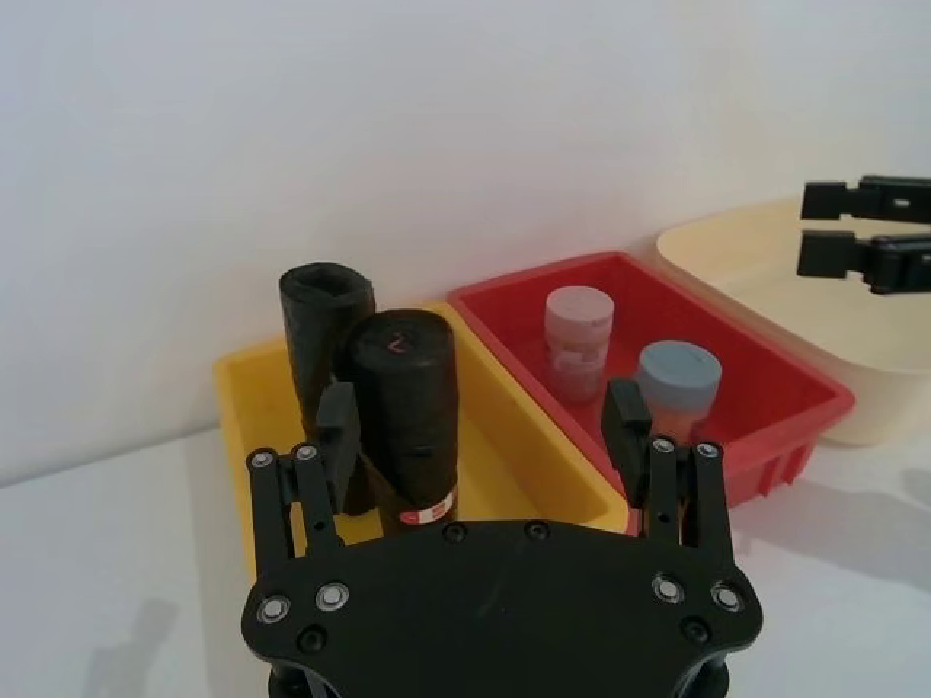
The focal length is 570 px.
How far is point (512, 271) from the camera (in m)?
0.509
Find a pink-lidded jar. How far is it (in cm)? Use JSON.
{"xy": [579, 311], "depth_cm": 44.0}
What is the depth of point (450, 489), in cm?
29.2
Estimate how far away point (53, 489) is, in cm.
38.6
